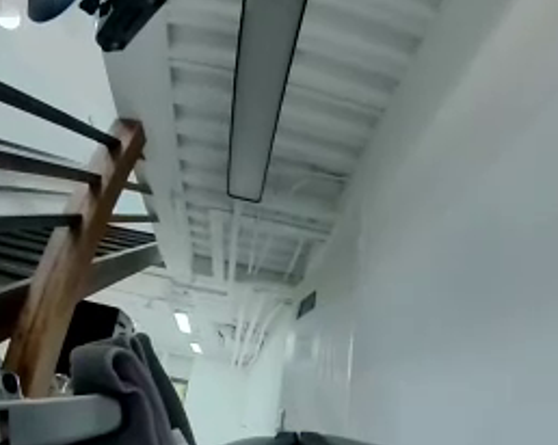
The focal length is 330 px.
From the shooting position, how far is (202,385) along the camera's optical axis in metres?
5.422

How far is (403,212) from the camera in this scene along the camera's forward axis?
1187 millimetres

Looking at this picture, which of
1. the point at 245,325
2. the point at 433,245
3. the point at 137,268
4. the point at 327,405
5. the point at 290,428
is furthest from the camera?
the point at 245,325

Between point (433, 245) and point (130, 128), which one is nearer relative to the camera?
point (433, 245)

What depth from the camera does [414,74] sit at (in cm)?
140.1

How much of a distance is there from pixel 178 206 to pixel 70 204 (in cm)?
128.1

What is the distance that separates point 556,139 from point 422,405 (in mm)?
692

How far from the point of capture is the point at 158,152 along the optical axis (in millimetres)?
2087

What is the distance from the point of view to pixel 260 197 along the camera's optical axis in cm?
204.8

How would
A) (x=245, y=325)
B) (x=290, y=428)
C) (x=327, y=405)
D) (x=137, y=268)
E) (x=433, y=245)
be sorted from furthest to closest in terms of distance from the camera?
(x=245, y=325)
(x=137, y=268)
(x=290, y=428)
(x=327, y=405)
(x=433, y=245)

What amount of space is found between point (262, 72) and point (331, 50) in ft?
1.556

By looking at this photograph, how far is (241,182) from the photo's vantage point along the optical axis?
194.2 centimetres

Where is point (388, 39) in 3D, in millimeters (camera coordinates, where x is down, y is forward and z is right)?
(-883, 1437, 505)

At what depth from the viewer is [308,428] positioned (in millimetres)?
1485

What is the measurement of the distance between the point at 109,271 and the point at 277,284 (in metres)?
1.926

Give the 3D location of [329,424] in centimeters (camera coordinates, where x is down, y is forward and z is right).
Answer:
(89.2, 126.1, 22.2)

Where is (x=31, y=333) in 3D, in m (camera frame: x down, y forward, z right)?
(0.409, 1.077, -0.991)

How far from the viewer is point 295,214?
2.439 meters

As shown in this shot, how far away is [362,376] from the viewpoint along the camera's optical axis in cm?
111.6

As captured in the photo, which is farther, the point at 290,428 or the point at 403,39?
the point at 290,428

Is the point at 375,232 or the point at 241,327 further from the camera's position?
the point at 241,327

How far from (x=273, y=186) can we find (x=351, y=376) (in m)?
1.571

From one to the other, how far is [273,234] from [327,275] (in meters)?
1.012
